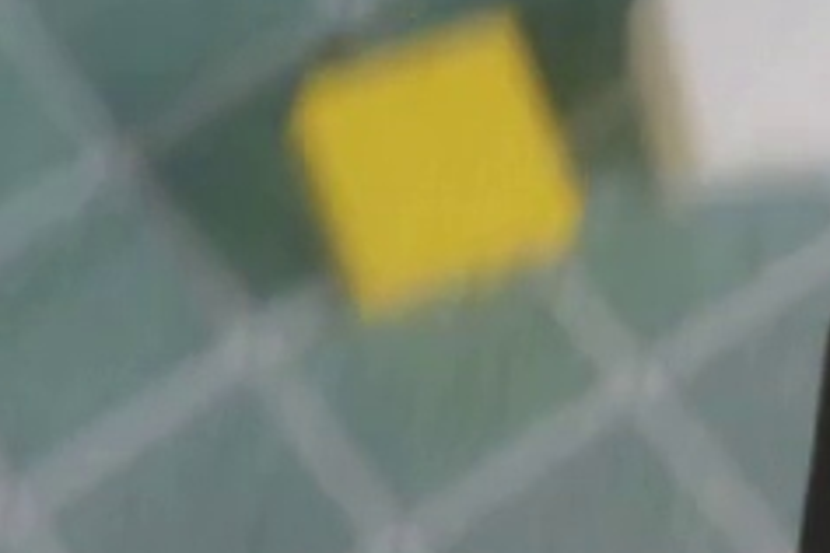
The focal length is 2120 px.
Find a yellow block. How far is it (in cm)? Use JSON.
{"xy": [429, 145], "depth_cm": 31.3}
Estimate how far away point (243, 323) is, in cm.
34.4
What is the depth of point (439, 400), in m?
0.339
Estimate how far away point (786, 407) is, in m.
0.337
